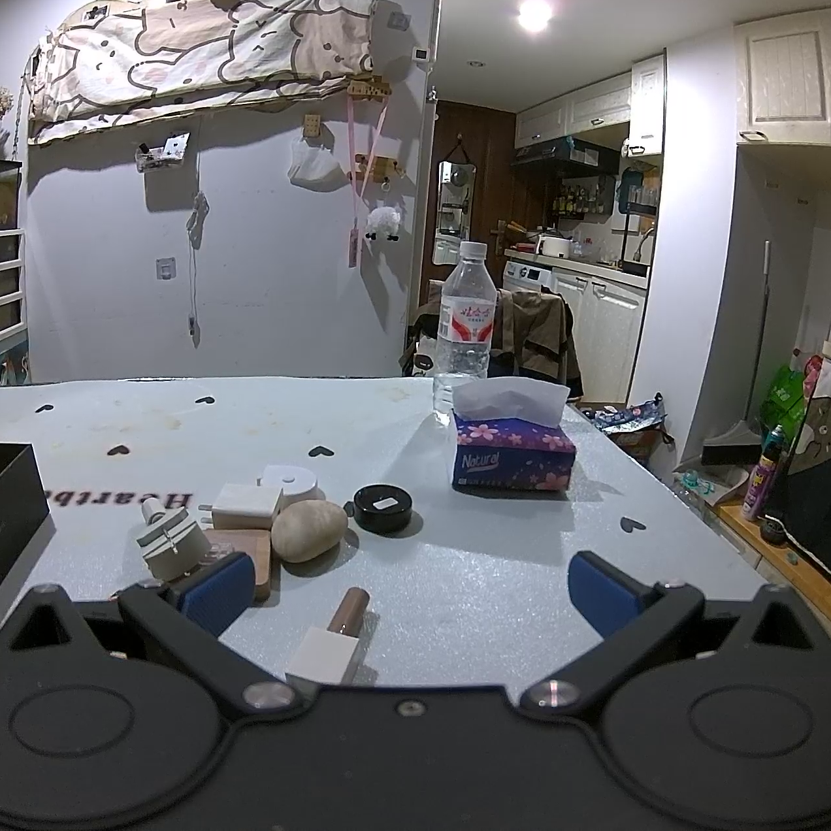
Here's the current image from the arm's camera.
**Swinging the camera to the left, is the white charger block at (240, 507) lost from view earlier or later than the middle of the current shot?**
later

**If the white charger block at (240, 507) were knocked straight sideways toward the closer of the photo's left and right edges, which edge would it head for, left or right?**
left

